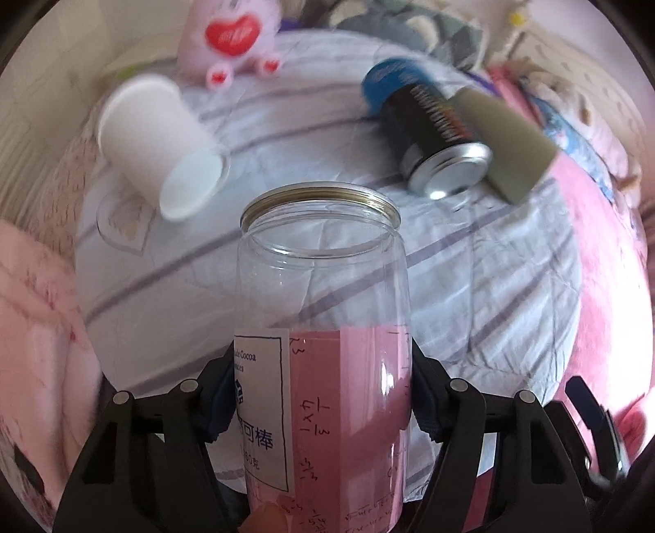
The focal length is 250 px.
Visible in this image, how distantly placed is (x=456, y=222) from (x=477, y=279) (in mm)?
45

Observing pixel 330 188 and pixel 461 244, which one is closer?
pixel 330 188

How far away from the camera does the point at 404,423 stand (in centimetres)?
6.7

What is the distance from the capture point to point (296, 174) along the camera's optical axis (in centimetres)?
16.4

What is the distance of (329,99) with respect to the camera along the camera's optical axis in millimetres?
196

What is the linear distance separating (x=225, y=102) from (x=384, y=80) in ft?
0.463

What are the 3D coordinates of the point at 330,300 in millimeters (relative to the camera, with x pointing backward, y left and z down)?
(-71, -2, 9)

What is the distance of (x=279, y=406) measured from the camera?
62 mm

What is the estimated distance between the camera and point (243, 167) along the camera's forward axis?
161mm

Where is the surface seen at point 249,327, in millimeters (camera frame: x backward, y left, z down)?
(-75, 23, 18)

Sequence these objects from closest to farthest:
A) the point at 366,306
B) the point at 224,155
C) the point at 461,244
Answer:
the point at 366,306, the point at 224,155, the point at 461,244

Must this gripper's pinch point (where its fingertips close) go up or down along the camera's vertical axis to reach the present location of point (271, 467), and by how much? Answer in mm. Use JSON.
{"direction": "down", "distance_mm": 26}

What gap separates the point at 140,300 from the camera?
0.412 ft

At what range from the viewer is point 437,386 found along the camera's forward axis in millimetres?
74

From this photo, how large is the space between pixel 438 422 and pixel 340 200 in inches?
3.00

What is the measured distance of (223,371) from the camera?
0.082 meters

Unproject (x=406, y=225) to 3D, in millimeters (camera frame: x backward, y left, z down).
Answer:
(-162, -57, -30)

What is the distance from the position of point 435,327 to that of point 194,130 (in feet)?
0.602

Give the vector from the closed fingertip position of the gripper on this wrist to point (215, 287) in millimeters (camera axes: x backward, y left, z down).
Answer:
(-4, 60, -25)

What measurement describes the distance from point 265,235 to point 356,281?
3.3cm

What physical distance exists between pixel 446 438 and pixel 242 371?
0.068 meters

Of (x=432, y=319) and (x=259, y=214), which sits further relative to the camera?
(x=432, y=319)

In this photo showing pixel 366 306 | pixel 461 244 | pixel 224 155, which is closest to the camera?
pixel 366 306

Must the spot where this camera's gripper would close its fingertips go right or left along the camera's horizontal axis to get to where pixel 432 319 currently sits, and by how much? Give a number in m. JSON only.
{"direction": "right", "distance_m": 0.068}

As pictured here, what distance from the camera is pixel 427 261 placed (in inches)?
6.09

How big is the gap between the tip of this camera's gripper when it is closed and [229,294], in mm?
56

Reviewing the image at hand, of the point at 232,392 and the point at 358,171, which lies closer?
the point at 232,392
